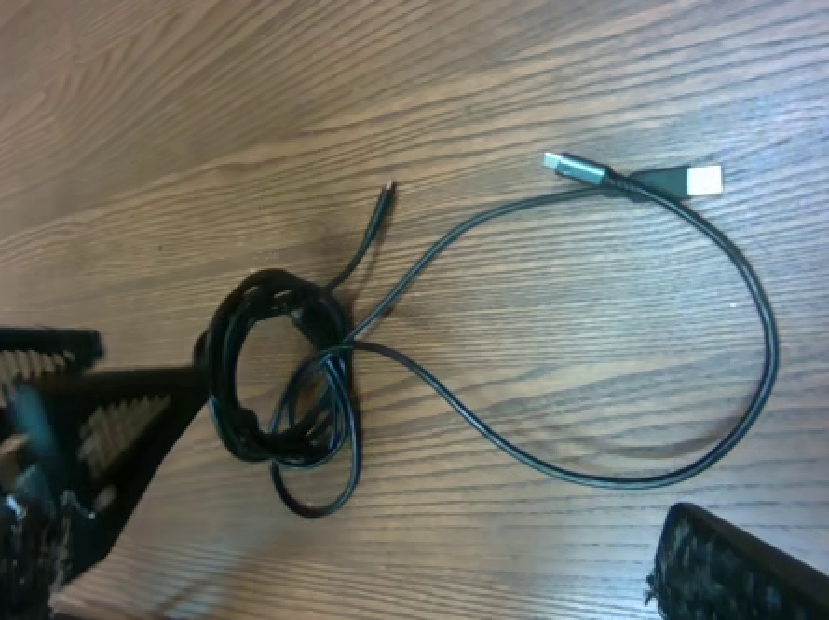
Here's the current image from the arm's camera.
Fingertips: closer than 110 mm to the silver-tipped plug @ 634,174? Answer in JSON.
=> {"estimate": false}
